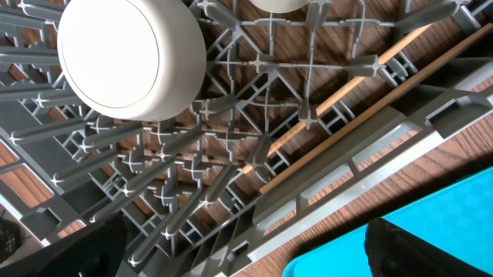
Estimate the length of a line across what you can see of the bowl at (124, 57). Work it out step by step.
Physical span ≈ 11.2 cm
Opposite edges: (59, 60), (206, 60)
Span in the image = 206 − 59 = 147 px
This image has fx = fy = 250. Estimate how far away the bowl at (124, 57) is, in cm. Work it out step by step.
Distance from the camera = focal length × physical span / span in the image = 250 × 11.2 / 147 = 19.0 cm
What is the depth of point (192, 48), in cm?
19.9
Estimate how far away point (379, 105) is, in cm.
23.0
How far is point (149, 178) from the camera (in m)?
0.240
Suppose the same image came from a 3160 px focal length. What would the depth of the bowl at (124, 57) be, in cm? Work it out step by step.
Distance from the camera = focal length × physical span / span in the image = 3160 × 11.2 / 147 = 240.8 cm
